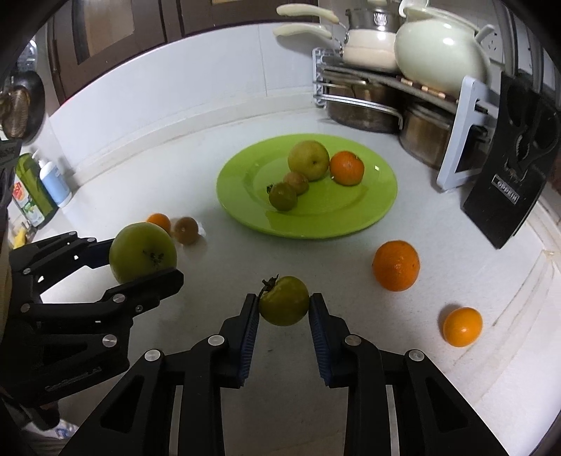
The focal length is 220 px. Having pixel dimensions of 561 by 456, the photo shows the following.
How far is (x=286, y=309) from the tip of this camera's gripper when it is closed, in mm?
18

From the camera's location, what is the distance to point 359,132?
1.215 feet

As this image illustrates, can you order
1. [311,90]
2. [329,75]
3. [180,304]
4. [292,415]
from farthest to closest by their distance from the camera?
[311,90] → [329,75] → [180,304] → [292,415]

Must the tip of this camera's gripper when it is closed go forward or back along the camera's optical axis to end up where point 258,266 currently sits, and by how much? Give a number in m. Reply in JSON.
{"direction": "forward", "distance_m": 0.061}

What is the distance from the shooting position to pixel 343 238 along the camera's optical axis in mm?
203

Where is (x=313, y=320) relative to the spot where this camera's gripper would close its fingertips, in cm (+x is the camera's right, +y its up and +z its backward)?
(1.4, -0.3, 2.6)

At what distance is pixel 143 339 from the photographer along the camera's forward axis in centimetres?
14.7

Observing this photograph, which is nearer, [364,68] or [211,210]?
[211,210]

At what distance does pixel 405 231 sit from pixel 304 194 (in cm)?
12.0

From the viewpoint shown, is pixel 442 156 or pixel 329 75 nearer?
pixel 442 156

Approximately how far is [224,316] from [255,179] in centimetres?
17.9

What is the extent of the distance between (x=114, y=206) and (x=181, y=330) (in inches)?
11.08

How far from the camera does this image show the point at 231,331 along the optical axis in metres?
0.09

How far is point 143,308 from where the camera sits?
0.307 ft

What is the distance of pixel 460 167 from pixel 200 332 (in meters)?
0.36

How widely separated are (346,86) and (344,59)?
0.08 m

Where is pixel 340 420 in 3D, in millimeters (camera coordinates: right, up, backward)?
(38, -120, -103)

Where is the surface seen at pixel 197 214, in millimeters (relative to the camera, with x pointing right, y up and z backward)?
(-103, 31, -243)

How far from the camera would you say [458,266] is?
0.17 meters

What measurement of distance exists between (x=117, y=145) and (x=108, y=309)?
1.787 feet

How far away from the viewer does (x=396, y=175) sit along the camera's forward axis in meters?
0.27

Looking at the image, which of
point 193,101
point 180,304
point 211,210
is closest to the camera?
point 180,304

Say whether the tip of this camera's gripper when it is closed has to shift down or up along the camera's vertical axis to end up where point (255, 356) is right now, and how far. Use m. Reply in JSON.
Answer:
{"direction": "down", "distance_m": 0.047}

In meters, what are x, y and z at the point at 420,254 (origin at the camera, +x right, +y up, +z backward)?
(0.134, -0.014, -0.183)

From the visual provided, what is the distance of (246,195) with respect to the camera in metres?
0.24

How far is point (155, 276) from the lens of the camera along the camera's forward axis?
107 mm

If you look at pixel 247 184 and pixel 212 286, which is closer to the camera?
pixel 212 286
